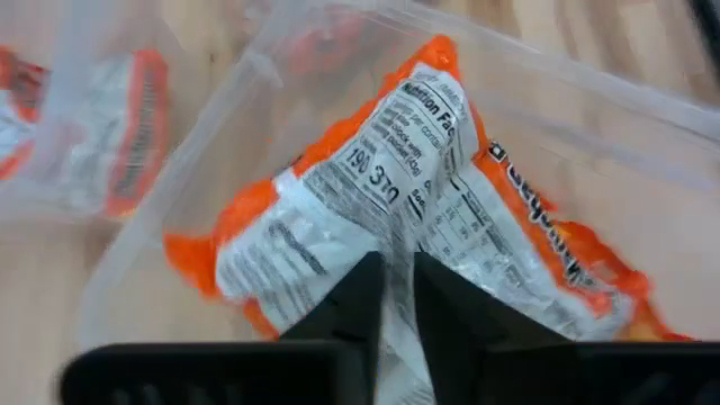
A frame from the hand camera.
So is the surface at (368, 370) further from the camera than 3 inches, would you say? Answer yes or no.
No

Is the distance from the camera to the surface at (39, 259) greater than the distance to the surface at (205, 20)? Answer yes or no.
No

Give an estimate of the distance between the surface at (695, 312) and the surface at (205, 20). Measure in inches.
Around 19.0 inches

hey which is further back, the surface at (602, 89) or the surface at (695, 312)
The surface at (602, 89)

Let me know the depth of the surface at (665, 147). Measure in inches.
Around 11.8 inches

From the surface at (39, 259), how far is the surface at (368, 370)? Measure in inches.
Around 14.0 inches

